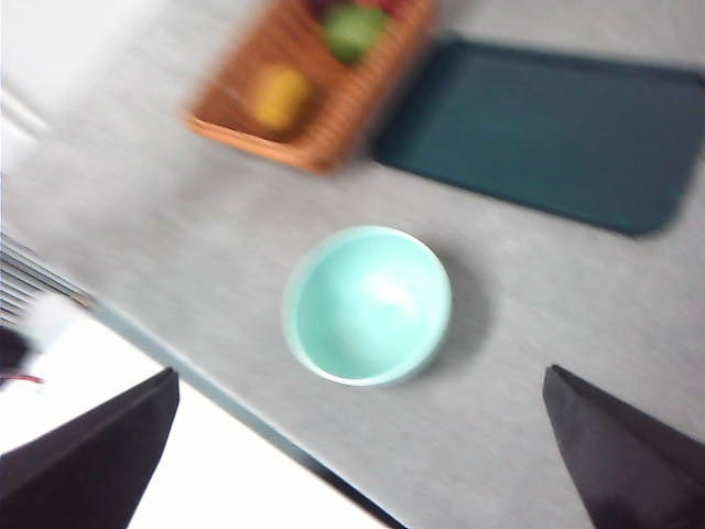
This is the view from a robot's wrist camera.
(1) Find the depth of the bowl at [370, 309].
A: 3467mm B: 820mm C: 1686mm D: 399mm
Solution: D
(2) Compute the lateral displacement of the bowl from the center of the fingertips.
Solution: Right 7mm.
